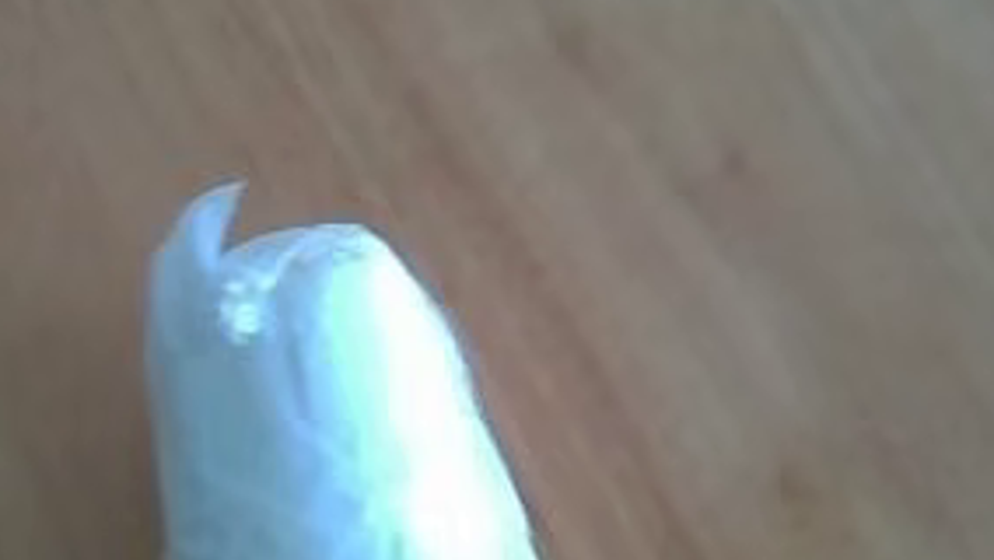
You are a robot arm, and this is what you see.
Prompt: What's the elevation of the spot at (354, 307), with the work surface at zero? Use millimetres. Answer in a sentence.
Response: It's 49 millimeters up.

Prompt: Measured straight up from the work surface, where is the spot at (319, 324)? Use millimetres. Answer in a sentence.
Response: It's 50 millimeters up.

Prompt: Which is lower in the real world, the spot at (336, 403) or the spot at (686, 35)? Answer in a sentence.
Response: The spot at (686, 35) is lower.

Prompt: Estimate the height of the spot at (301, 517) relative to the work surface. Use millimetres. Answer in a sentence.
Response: It's 47 millimeters up.

